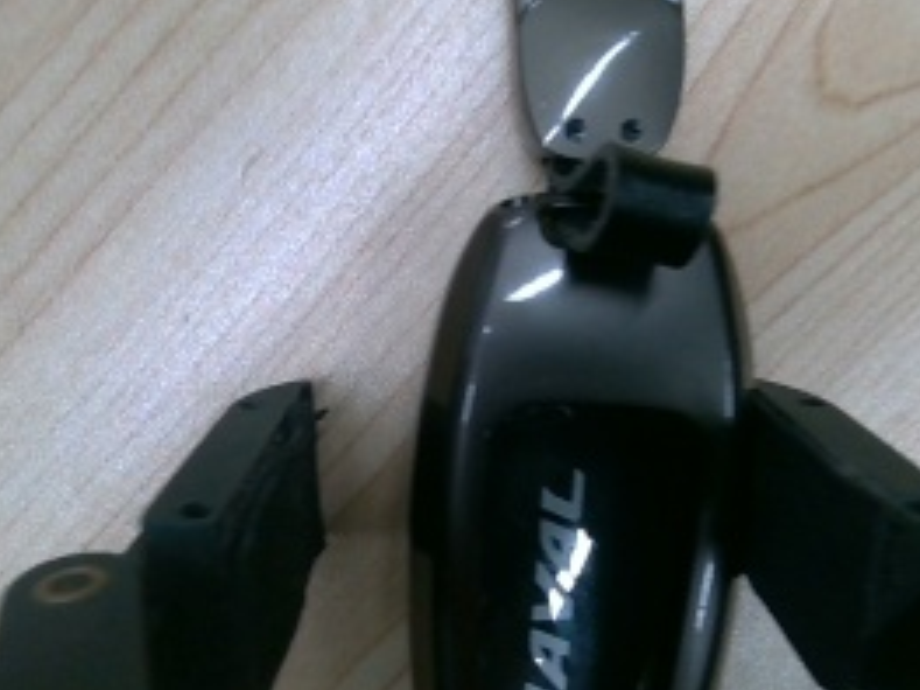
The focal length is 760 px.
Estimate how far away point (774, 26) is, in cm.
10.1
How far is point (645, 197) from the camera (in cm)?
6.9
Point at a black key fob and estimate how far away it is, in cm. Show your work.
Position in the image: (589, 366)
Edge pixels: (419, 467), (722, 496)
Size in the image = √((722 - 419)² + (496 - 467)²) = 304 px
Real size ≈ 3.3 cm
Depth = focal length · real size / size in the image = 760 · 3.3 / 304 = 8.2 cm
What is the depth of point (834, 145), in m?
0.10
